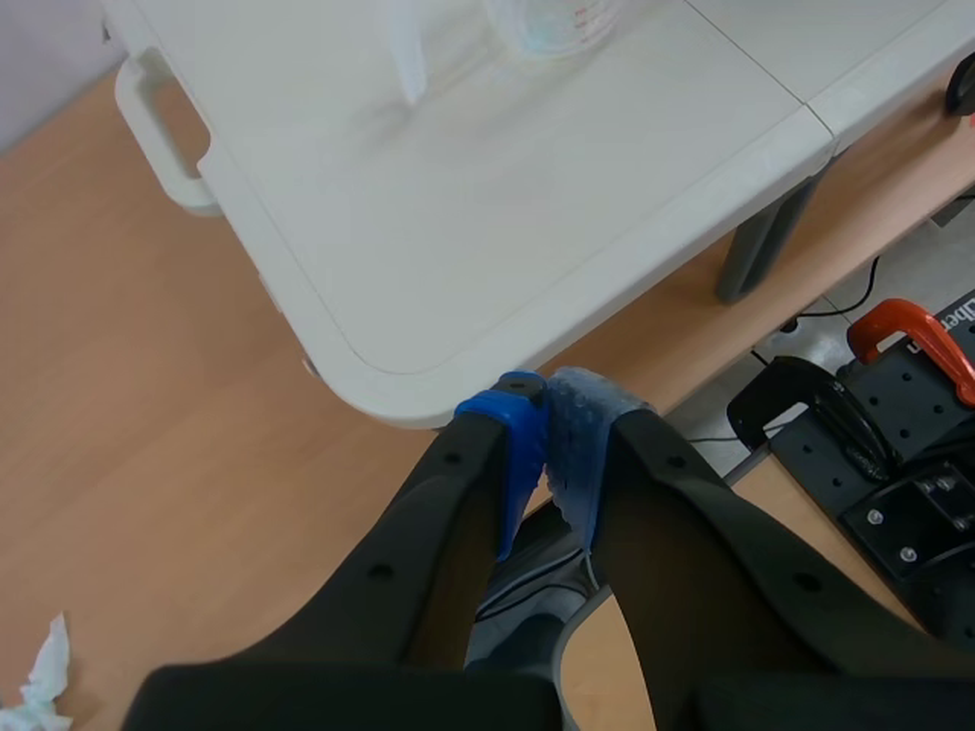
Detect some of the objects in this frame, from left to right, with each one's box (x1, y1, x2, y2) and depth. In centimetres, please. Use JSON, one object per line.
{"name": "white folding table", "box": [107, 0, 975, 428], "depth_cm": 30.9}
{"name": "white plastic utensil", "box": [381, 0, 428, 105], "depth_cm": 31.2}

